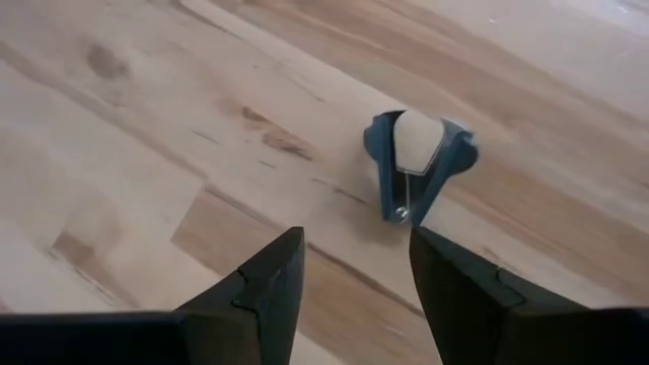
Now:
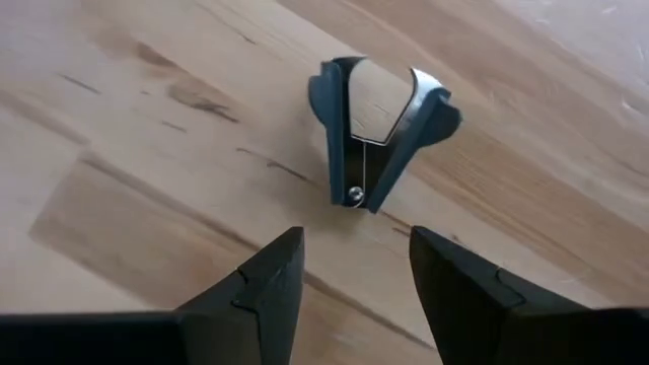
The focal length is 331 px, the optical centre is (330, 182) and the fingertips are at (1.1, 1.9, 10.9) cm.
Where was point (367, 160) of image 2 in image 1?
[410, 187]
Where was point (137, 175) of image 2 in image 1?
[241, 200]
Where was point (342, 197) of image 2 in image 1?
[391, 215]
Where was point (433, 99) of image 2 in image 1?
[458, 140]
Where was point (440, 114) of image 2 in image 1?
[463, 150]
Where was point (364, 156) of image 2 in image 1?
[407, 184]
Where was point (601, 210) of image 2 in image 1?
[626, 227]
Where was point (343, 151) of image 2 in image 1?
[390, 180]
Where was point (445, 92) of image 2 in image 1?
[468, 134]
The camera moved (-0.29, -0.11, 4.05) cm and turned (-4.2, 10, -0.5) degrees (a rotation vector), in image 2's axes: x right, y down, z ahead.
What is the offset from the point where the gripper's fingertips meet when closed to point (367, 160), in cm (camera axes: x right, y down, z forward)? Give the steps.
Match in image 1: (410, 187)
Lens distortion: small
Without the rotation = (410, 187) rotated by (4.2, -10, 0.5) degrees = (351, 163)
Shift in x = 351 − 367 = -16 px
Pixels from centre = 351 − 330 = 21 px
Depth = (focal length × move right − pixels from centre × move ahead) ÷ shift = (331 × (-0.29) − 21 × 4.05) ÷ (-16) = (-95.99 − 85.05) ÷ (-16) = -181.04 ÷ (-16) = 11.3 cm
Right of the camera = (x − centre x) × depth ÷ focal length = (367 − 330) × 11.3 ÷ 331 = 1.3 cm
Down from the camera = (y − centre y) × depth ÷ focal length = (160 − 182) × 11.3 ÷ 331 = -0.8 cm
Offset = (right, down, depth) − fingertips = (1.3, -0.8, 11.3) − (1.1, 1.9, 10.9) = (0.2, -2.7, 0.4) cm
If I closed now, would that point be between the fingertips? no
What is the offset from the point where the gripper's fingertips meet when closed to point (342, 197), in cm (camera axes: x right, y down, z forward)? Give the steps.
Match in image 1: (391, 215)
Lens distortion: small, but there's too little parallax to triangulate reliably
Depth by eye ≈ 11.9 cm
Right of the camera = (x − centre x) × depth ÷ focal length = (342 − 330) × 11.9 ÷ 331 = 0.4 cm
Down from the camera = (y − centre y) × depth ÷ focal length = (197 − 182) × 11.9 ÷ 331 = 0.5 cm
Offset = (right, down, depth) − fingertips = (0.4, 0.5, 11.9) − (1.1, 1.9, 10.9) = (-0.7, -1.4, 1.0) cm
If I closed now, would that point be between the fingertips? maybe
